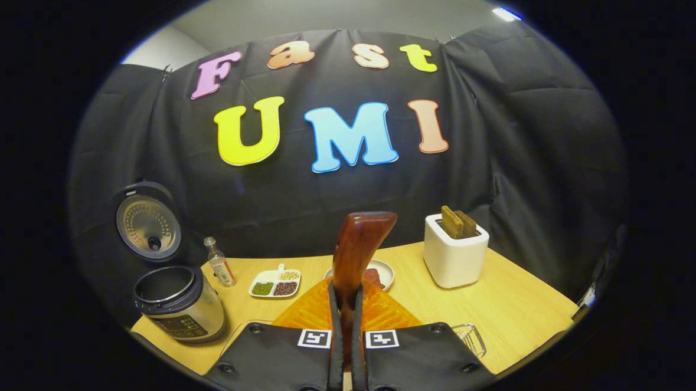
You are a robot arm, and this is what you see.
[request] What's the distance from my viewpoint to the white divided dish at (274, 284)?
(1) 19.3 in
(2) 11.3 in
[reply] (1)
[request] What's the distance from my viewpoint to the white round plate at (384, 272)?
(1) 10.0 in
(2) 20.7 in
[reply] (2)
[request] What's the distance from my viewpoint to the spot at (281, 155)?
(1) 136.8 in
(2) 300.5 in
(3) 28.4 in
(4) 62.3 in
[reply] (3)
